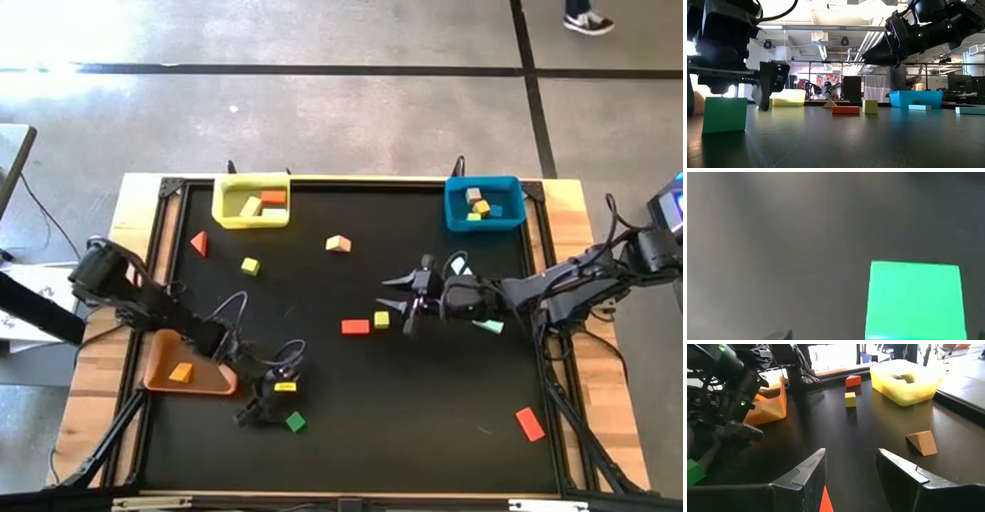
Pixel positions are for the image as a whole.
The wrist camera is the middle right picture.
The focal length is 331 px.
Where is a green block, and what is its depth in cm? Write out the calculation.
Position in the image: (914, 318)
Edges: (866, 317), (965, 323)
Apparent span = √((965 - 866)² + (323 - 317)²) = 99 px
Physical span ≈ 2.9 cm
Distance = focal length × physical span / apparent span = 331 × 2.9 / 99 = 9.7 cm
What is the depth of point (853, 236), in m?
0.164
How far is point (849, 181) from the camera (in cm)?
19.1
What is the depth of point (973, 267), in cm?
15.0
